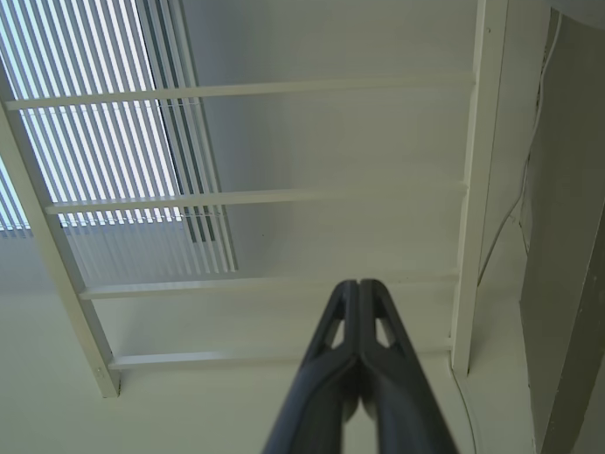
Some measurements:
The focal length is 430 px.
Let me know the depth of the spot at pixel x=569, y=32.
~29 in

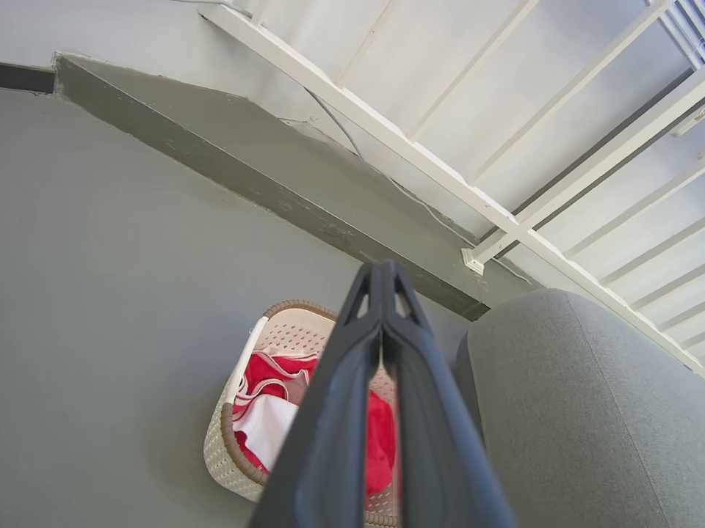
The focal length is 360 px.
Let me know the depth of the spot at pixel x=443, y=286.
~35 in

